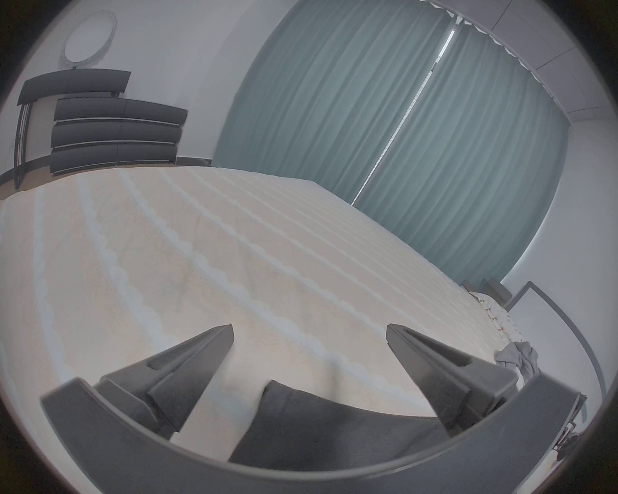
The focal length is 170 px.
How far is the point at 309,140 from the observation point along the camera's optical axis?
4.248 feet

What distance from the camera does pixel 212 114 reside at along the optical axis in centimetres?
128.4

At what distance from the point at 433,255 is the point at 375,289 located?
1379 mm

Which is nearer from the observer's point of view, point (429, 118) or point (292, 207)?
point (292, 207)

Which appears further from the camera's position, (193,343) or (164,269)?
(164,269)

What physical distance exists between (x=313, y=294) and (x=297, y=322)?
0.165 feet

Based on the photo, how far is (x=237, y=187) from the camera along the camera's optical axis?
0.37 m

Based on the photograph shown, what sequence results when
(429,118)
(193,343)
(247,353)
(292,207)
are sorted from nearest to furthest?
(193,343) < (247,353) < (292,207) < (429,118)

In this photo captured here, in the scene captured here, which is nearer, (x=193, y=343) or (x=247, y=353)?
(x=193, y=343)

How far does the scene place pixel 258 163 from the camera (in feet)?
5.00

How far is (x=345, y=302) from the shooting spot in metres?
0.22

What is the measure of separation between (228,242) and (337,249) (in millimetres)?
223

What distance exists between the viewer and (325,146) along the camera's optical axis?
1.27 meters

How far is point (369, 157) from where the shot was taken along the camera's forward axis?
1195 mm

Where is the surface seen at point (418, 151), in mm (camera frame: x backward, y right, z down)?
(-1043, 858, -740)

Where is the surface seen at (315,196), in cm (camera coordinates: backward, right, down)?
(-75.8, 3.4, -23.6)

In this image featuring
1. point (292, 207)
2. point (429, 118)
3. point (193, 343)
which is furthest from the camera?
point (429, 118)

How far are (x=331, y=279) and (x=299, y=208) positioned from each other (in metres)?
0.28

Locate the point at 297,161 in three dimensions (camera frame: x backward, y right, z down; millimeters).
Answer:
(-1396, -96, -759)

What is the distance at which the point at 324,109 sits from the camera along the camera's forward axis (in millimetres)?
1160

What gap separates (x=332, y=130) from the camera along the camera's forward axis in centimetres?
120.6

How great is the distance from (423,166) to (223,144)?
1.98 metres

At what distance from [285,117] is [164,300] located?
5.559 ft
